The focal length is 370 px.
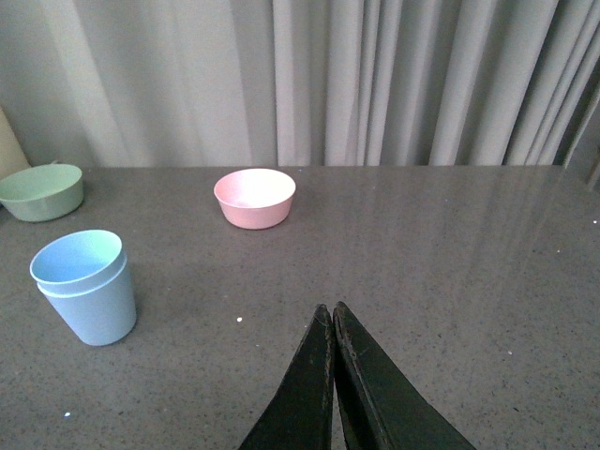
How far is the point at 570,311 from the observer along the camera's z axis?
41.1 cm

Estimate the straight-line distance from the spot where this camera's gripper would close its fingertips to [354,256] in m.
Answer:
0.395

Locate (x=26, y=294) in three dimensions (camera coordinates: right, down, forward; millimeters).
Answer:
(-315, 76, 426)

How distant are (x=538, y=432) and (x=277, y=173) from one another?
451 millimetres

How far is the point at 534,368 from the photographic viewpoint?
13.76 inches

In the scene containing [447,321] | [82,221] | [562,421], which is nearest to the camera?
[562,421]

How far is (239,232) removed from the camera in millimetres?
531

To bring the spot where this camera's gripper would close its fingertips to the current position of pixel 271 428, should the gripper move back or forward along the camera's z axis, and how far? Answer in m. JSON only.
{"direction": "back", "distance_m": 0.041}

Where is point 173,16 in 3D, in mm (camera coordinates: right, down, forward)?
(-198, -333, 578)

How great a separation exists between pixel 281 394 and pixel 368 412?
16 millimetres

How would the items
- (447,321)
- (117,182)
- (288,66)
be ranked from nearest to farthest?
(447,321), (288,66), (117,182)

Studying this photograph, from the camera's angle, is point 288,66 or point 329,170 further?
point 329,170

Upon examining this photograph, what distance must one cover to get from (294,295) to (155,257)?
19.6 cm

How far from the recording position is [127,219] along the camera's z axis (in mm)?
558

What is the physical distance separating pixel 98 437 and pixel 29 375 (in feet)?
0.341

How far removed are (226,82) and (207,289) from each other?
37.5 cm

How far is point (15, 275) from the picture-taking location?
1.493 feet

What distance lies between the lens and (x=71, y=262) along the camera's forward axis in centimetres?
36.4

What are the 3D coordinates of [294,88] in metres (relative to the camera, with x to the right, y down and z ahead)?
(-0.009, -0.238, 0.630)

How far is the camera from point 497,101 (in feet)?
2.156

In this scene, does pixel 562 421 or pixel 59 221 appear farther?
pixel 59 221

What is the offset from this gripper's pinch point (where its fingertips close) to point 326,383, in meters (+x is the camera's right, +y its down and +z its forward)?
(-0.003, 0.006, -0.031)

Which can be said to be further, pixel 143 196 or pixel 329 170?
pixel 329 170

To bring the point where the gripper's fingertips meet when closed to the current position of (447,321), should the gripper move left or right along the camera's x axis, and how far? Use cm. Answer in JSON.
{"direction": "right", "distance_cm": 15.0}

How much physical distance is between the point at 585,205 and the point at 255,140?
0.573 m

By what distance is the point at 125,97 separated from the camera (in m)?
0.646

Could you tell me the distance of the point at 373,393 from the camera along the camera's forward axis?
67 millimetres
